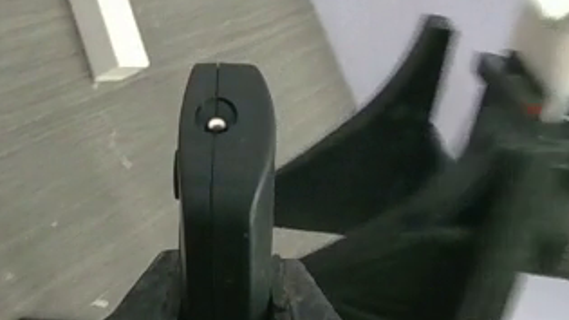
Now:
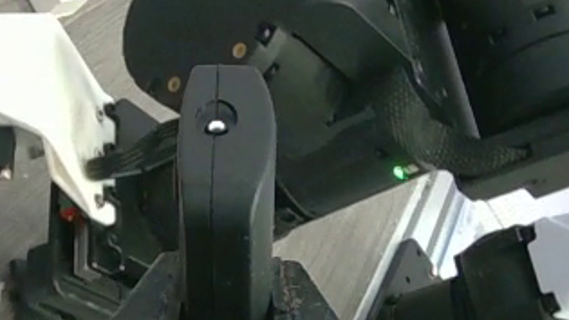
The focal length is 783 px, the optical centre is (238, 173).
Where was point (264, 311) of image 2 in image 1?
on the gripper
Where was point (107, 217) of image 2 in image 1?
hidden
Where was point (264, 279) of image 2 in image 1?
on the gripper
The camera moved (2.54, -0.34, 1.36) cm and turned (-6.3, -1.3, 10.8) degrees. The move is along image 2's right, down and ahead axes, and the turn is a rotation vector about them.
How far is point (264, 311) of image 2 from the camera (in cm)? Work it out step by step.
Same point in image 1: it moves with the camera, so can't triangulate
Estimated depth ≈ 10.8 cm
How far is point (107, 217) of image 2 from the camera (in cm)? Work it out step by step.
Same point in image 1: hidden, so can't triangulate
Estimated depth ≈ 28.2 cm
